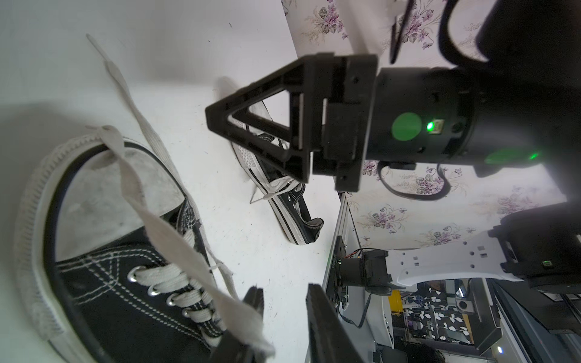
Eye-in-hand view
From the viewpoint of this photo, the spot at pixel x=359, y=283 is 0.502 metres away.
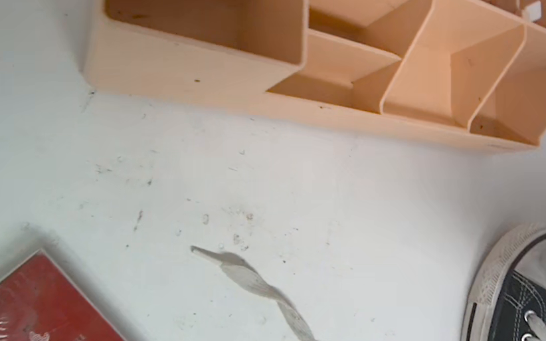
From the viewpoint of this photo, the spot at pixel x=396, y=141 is 0.331 metres away.
